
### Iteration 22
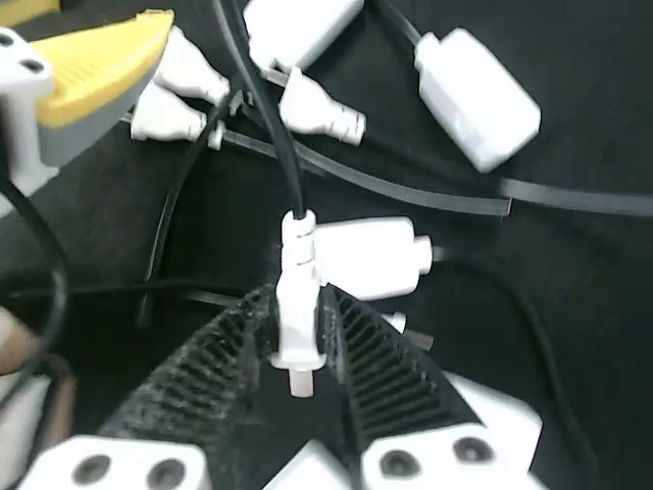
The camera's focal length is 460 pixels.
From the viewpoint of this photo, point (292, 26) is 8 inches away.
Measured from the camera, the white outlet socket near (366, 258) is 8 inches away.
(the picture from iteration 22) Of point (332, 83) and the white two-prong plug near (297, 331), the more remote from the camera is point (332, 83).

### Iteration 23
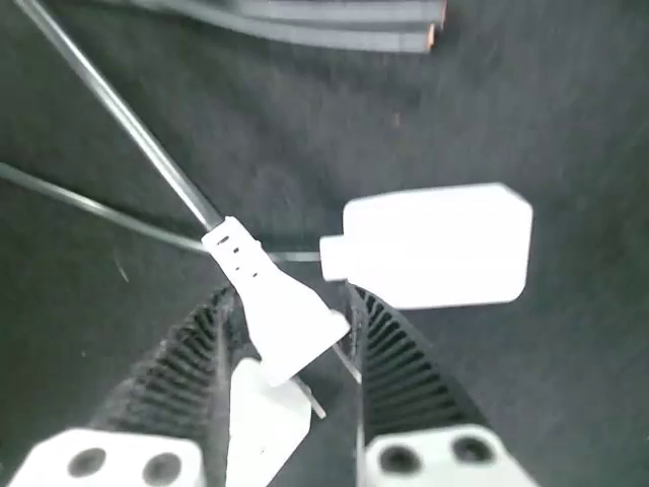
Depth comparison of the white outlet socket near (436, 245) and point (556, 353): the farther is point (556, 353).
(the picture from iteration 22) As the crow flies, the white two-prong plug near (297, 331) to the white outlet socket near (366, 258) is 3 inches.
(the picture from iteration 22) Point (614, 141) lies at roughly 8 inches from the camera.
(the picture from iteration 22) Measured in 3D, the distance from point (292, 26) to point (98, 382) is 7 inches.
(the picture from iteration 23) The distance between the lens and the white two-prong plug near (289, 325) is 5 inches.
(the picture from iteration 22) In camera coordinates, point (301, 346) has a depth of 5 inches.
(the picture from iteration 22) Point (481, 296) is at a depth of 8 inches.
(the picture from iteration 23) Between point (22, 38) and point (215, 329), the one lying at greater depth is point (22, 38).
